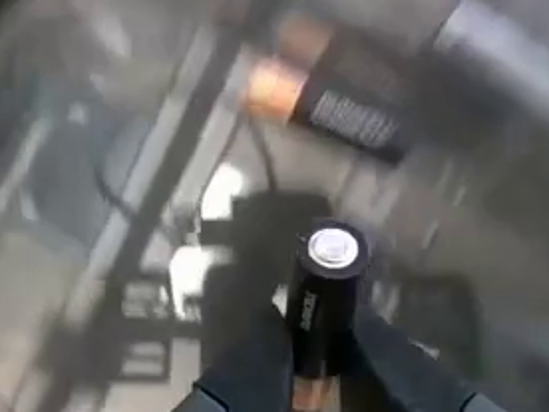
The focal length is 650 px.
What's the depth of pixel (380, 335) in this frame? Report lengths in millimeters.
About 92 mm.
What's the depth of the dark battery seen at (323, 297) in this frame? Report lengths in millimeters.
About 87 mm.
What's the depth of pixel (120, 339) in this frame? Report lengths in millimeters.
About 171 mm.
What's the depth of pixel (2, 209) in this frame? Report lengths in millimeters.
About 171 mm.
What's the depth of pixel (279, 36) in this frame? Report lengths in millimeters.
About 172 mm.
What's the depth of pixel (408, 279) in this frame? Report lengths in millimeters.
About 172 mm.
